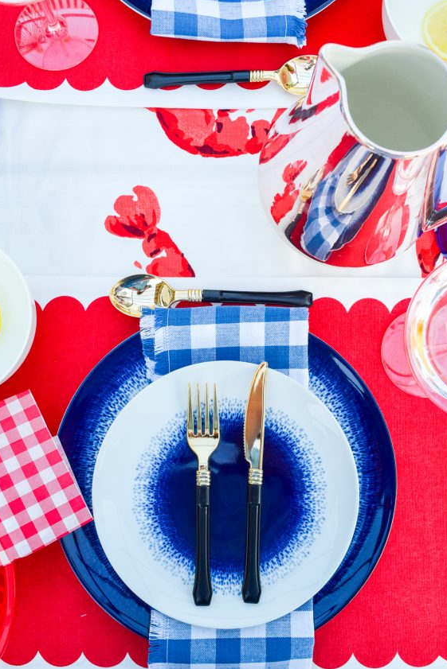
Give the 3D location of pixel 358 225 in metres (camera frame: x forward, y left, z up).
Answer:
(0.49, -0.11, 0.09)

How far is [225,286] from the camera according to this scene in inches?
25.2

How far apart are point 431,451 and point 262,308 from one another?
0.73 feet

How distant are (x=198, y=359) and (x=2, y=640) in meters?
0.30

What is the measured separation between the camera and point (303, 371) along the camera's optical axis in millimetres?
582

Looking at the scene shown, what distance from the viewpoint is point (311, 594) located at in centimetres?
54

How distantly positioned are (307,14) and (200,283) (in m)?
0.30

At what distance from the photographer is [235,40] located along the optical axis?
0.64 metres

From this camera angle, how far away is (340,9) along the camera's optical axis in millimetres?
665

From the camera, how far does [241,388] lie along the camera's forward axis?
57cm

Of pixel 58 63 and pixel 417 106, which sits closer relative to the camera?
pixel 417 106

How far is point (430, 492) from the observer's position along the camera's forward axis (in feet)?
2.02

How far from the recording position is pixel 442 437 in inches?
24.4

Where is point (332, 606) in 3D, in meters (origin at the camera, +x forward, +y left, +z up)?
(0.57, -0.10, -0.25)

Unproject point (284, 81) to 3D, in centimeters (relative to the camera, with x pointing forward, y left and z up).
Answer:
(64, -6, 26)

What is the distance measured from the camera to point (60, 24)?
0.66 meters

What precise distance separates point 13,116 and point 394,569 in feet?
1.98

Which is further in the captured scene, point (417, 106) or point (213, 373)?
point (213, 373)

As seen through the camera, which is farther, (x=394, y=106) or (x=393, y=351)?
(x=393, y=351)

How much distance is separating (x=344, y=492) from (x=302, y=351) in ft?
0.44

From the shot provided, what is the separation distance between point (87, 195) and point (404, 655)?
558mm
